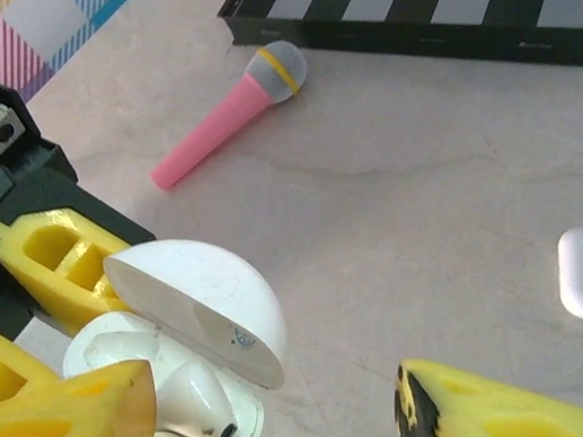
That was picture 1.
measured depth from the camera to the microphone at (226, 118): 46 cm.
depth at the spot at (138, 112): 55 cm.
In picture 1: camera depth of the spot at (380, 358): 35 cm.
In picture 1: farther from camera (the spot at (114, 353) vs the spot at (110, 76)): The spot at (110, 76).
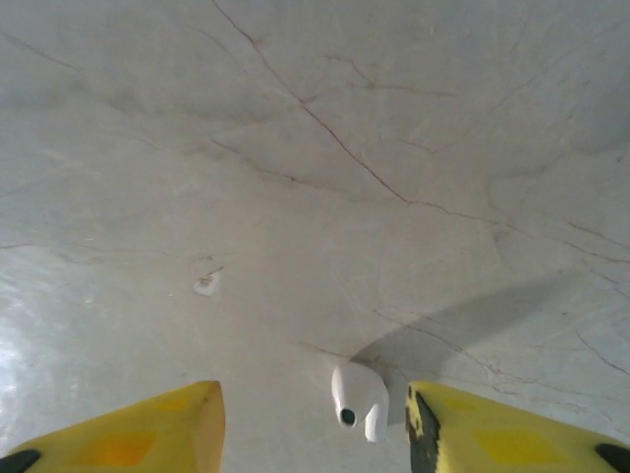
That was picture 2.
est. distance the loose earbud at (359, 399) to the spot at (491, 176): 6 cm.
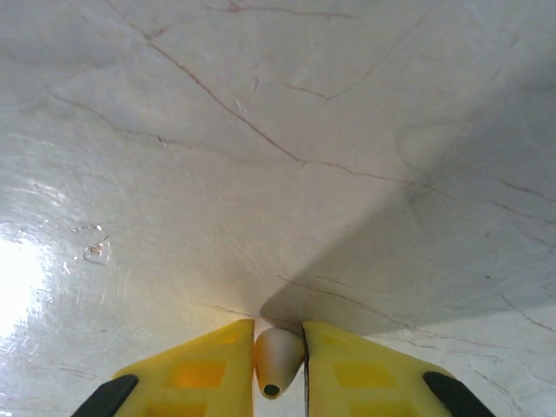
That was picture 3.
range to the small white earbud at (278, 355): 8 cm.
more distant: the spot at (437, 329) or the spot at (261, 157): The spot at (437, 329).
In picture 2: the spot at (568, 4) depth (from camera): 8 cm.
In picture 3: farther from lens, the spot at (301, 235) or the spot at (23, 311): The spot at (23, 311).
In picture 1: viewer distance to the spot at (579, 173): 37 cm.
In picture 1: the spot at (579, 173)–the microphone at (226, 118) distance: 28 cm.
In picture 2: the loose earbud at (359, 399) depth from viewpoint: 11 cm.
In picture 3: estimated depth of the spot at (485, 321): 8 cm.
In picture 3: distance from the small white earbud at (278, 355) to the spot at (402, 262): 4 cm.
